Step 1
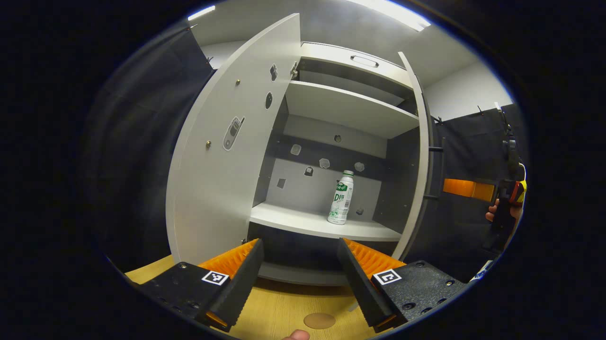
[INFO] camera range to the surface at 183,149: 10 cm
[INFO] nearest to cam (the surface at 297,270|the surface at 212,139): The surface at 212,139
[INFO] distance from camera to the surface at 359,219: 62 cm
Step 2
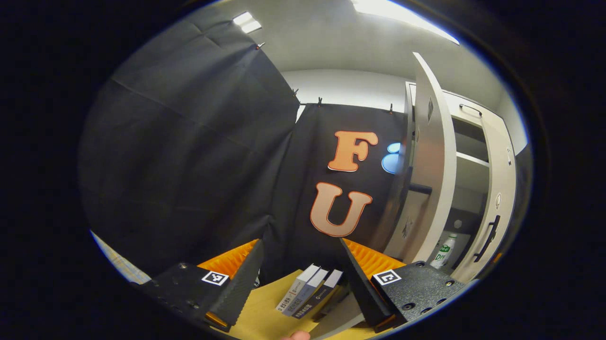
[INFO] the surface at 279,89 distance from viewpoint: 75 cm
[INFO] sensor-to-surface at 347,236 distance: 68 cm
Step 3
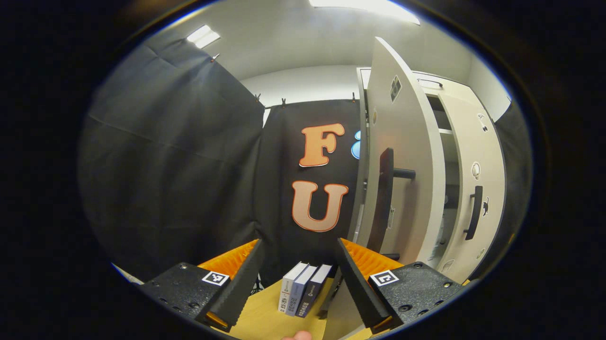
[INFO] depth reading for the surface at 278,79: 193 cm
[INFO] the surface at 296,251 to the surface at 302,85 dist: 208 cm
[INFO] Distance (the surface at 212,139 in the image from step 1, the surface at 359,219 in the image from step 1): 66 cm
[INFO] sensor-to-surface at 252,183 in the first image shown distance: 32 cm
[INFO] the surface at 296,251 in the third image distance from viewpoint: 76 cm
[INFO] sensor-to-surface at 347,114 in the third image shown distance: 85 cm
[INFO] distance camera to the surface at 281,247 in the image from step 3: 81 cm
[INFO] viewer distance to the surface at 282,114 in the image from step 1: 50 cm
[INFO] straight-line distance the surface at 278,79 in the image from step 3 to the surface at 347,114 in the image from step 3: 177 cm
